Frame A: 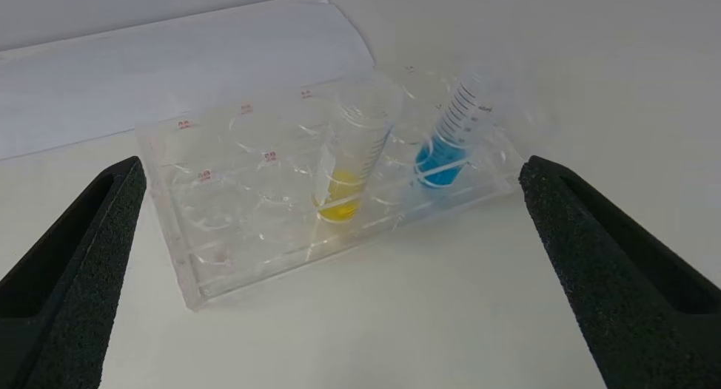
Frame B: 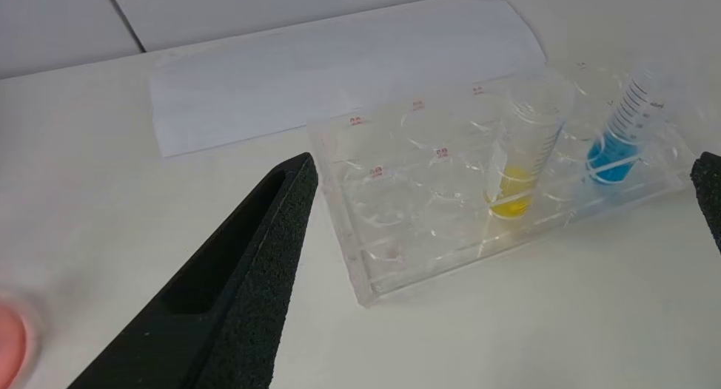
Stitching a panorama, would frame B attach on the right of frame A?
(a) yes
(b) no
(b) no

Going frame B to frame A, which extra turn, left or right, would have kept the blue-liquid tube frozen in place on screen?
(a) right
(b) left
(b) left

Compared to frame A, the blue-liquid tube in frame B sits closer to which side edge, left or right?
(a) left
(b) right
(b) right

